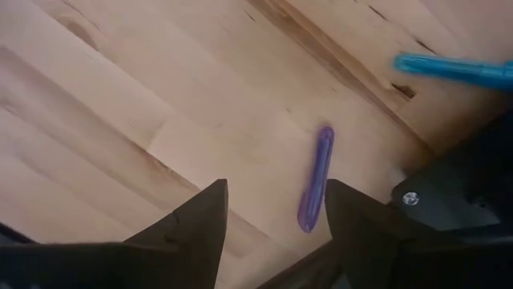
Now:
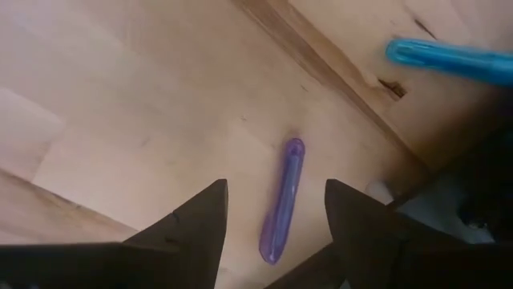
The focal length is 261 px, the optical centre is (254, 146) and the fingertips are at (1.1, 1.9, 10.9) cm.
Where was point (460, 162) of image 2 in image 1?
[458, 148]
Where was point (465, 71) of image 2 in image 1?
[460, 77]
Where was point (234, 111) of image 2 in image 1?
[281, 105]
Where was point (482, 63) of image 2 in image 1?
[474, 71]
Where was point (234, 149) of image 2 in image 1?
[281, 133]
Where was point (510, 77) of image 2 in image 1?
[498, 81]
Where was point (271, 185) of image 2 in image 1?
[308, 163]
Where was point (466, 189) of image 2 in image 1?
[461, 176]
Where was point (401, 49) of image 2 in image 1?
[406, 61]
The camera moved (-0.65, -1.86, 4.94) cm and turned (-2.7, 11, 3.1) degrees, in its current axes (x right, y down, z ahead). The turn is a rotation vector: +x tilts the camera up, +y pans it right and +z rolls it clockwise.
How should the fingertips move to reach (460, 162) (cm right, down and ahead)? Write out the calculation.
In image 1: (458, 148)
Lens distortion: small
Without the rotation = (458, 148) rotated by (2.7, -11, -3.1) degrees = (387, 128)
Parallax in x = 387 - 460 = -73 px
Pixels from centre = 387 - 254 = 133 px
Depth = (focal length * move right - pixels from centre * move ahead) / parallax = (261 * (-0.65) - 133 * 4.94) / (-73) = (-169.65 - 657.02) / (-73) = -826.67 / (-73) = 11.3 cm
Right of the camera ~ 9.1 cm
Down from the camera ~ 0.7 cm
From the fingertips = (right, down, depth) - fingertips = (9.1, 0.7, 11.3) - (1.1, 1.9, 10.9) = (8.0, -1.2, 0.4) cm
Between the fingers? no
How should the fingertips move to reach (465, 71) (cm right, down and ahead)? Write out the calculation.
In image 1: (460, 77)
Lens distortion: small
Without the rotation = (460, 77) rotated by (2.7, -11, -3.1) degrees = (387, 64)
Parallax in x = 387 - 465 = -78 px
Pixels from centre = 387 - 254 = 133 px
Depth = (focal length * move right - pixels from centre * move ahead) / parallax = (261 * (-0.65) - 133 * 4.94) / (-78) = (-169.65 - 657.02) / (-78) = -826.67 / (-78) = 10.6 cm
Right of the camera = (x - centre x) * depth / focal length = (465 - 254) * 10.6 / 261 = 8.6 cm
Down from the camera = (y - centre y) * depth / focal length = (71 - 146) * 10.6 / 261 = -3.0 cm
From the fingertips = (right, down, depth) - fingertips = (8.6, -3.0, 10.6) - (1.1, 1.9, 10.9) = (7.5, -4.9, -0.3) cm
Between the fingers? no
